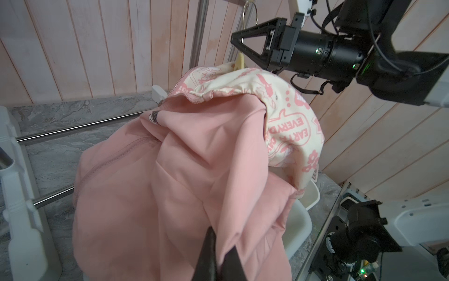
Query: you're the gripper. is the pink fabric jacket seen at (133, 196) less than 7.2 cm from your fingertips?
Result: No
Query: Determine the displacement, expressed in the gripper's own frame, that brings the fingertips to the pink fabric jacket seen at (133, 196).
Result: Left: 11.1 cm, then down: 5.9 cm, then forward: 8.9 cm
